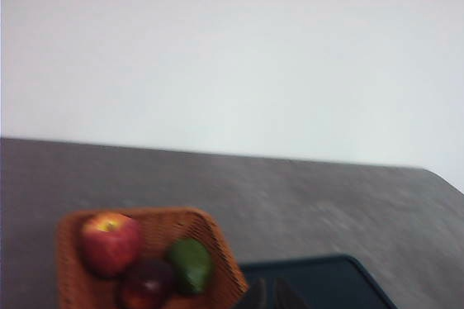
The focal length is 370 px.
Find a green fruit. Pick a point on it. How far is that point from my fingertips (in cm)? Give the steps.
Where the fingertips would meet: pixel (273, 288), depth ≈ 12.3 cm
Green fruit: pixel (190, 258), depth ≈ 46.1 cm
Forward = object depth - fingertip depth = 46.1 - 12.3 = 33.8 cm
Right of the fingertips ≈ -10.0 cm
Down from the fingertips ≈ 4.4 cm
Distance = √(forward² + right² + down²) = √(33.8² + (-10.0)² + 4.4²) = 35.5 cm
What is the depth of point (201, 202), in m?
0.689
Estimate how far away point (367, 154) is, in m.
1.101
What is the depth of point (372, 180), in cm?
102.2
